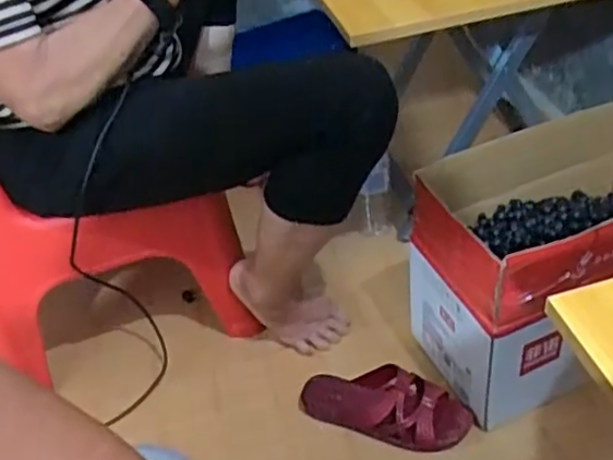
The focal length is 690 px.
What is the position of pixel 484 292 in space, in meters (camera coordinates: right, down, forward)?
(0.215, 0.076, 0.822)

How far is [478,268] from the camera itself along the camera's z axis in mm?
816

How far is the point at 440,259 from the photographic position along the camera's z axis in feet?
2.969

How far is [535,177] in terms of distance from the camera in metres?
1.007

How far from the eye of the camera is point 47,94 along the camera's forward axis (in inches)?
29.02

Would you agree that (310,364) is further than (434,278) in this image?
Yes

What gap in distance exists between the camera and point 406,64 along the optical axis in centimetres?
142.2

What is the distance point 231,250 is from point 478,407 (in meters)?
0.415

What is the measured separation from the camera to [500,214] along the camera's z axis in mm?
987

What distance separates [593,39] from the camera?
143.2cm

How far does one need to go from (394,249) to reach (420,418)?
15.18 inches

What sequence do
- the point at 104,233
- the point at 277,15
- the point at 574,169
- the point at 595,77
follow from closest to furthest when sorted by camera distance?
the point at 104,233 < the point at 574,169 < the point at 595,77 < the point at 277,15

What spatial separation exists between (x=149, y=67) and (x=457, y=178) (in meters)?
0.431

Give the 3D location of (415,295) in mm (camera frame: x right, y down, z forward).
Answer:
(160, 97, 1009)

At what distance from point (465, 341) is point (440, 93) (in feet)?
2.607

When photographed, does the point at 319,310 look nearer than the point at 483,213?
No

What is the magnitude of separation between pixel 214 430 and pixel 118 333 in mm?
241

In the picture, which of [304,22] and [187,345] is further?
[304,22]

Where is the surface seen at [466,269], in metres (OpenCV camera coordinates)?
(0.200, 0.050, 0.853)

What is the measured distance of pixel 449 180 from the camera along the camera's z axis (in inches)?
36.86

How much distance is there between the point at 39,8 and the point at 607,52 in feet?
3.568

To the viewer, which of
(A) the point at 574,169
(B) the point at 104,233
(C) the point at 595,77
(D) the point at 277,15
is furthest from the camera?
(D) the point at 277,15

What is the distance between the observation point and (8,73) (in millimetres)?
717
